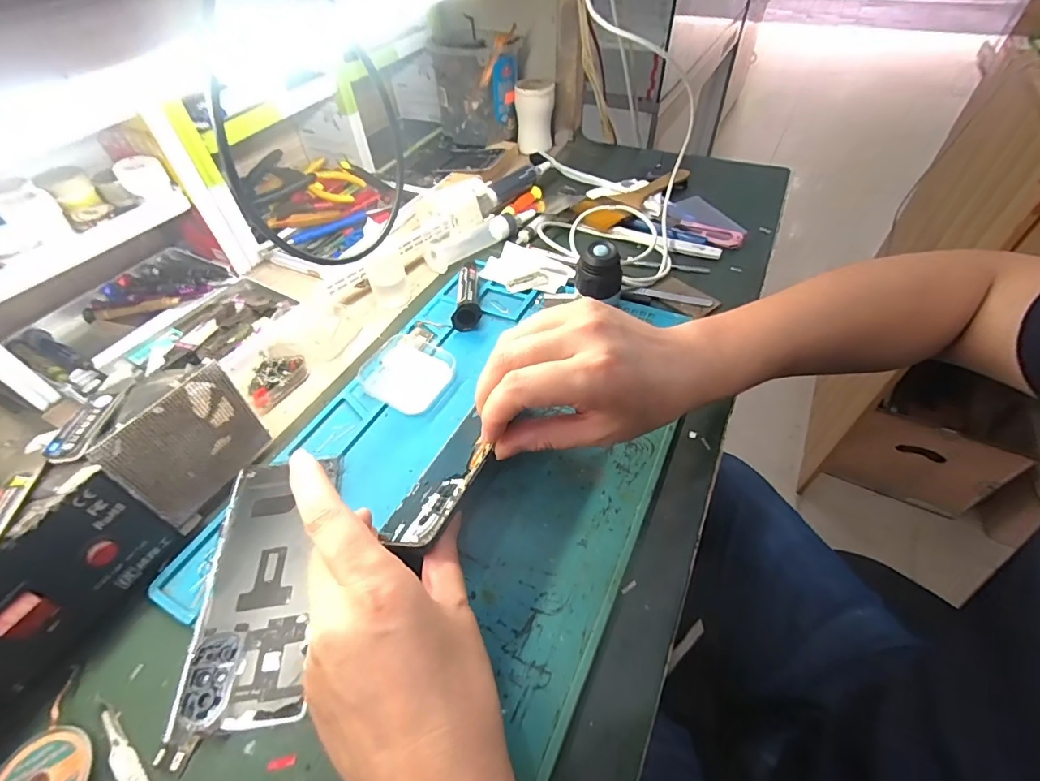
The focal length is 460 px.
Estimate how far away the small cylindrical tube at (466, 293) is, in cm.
43.1
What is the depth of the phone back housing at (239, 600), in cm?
27.0
